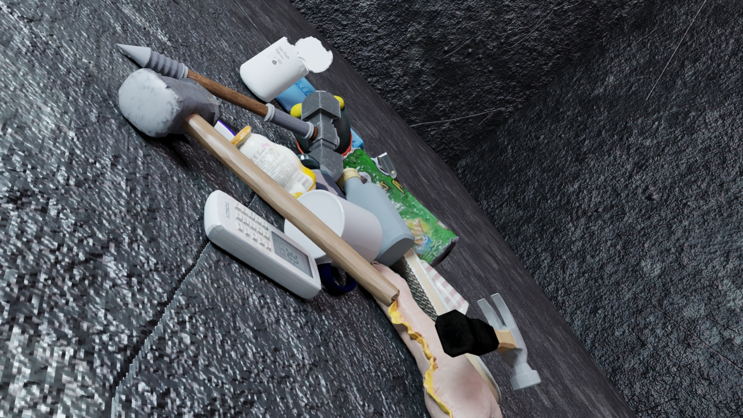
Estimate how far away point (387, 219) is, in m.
0.746
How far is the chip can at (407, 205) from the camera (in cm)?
84.5
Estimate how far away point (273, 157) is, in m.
0.594
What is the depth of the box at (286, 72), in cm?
93.9
